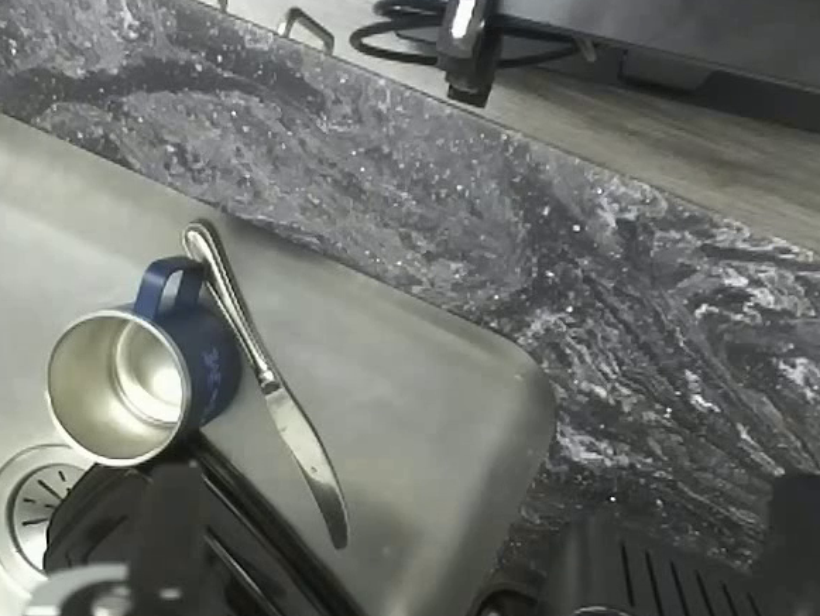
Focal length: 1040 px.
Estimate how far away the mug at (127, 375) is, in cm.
62.9
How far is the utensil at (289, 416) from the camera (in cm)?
65.9
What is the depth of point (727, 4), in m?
0.479
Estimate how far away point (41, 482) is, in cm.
72.0
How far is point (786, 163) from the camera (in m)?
1.302
